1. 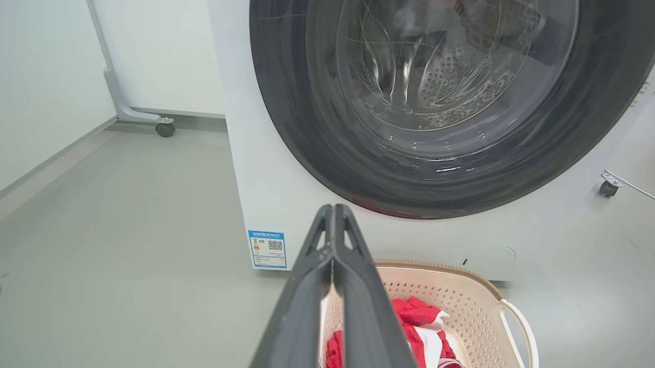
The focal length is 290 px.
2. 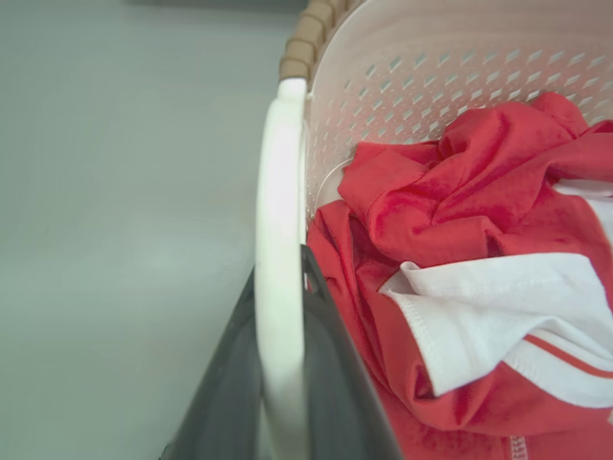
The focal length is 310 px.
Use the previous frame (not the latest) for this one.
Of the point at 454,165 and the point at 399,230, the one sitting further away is the point at 399,230.
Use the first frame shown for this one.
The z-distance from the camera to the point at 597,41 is thirty-four centimetres.
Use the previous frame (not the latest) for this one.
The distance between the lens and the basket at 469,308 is forty-nine centimetres.
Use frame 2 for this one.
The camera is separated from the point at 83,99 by thirty-six centimetres.
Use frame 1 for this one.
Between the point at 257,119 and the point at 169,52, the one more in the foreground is the point at 257,119.
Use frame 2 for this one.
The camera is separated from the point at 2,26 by thirty-five centimetres.
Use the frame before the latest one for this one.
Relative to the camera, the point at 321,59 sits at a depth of thirty-six centimetres.
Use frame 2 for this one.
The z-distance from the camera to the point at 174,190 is thirty-seven centimetres.
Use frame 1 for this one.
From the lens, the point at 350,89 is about forty centimetres away.
